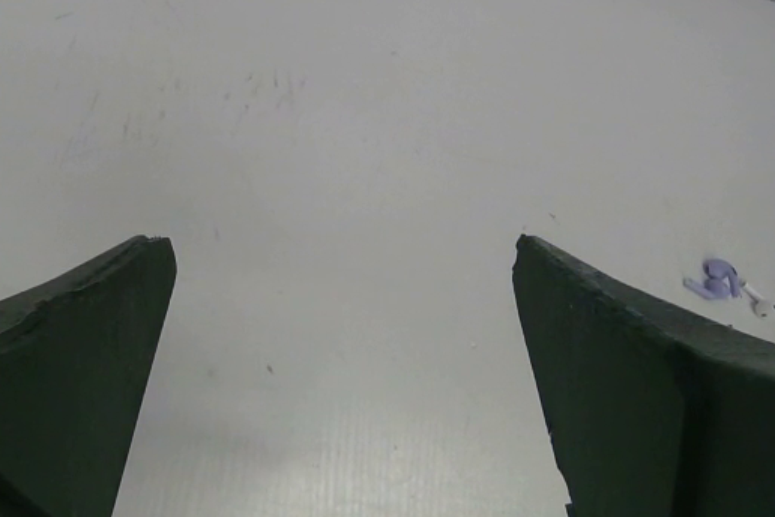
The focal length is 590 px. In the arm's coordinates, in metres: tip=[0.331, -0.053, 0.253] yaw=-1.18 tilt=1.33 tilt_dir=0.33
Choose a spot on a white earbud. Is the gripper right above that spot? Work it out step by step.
White earbud: pixel (763, 307)
Spot straight below the gripper: (249, 370)
Gap right in the image ≈ 0.386 m
Gap up in the image ≈ 0.060 m
Image right, in the arm's axes = (cos(yaw), sin(yaw)) = (cos(-1.18), sin(-1.18)) = (0.381, -0.925)
Image up, in the arm's axes = (-sin(yaw), cos(yaw)) = (0.925, 0.381)
Move = gap right * image right + gap up * image up = 0.386 * (0.381, -0.925) + 0.060 * (0.925, 0.381) = (0.203, -0.334) m
Goal = tip + move = (0.331, -0.053) + (0.203, -0.334) = (0.534, -0.387) m
Distance to move = sqrt(0.203^2 + (-0.334)^2) = 0.391 m
Lined up (within 0.02 m)? 0.391 >= 0.02, so no
